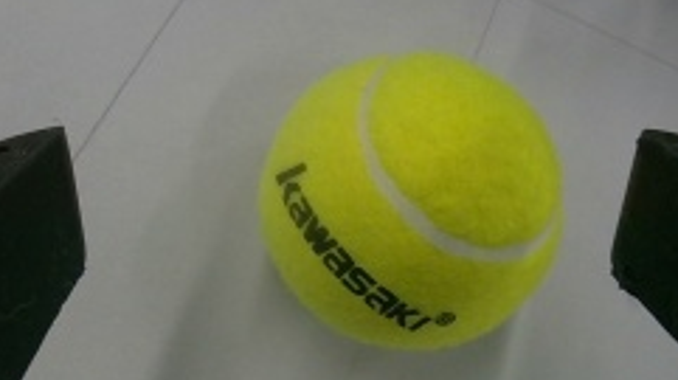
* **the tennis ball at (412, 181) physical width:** 62 mm
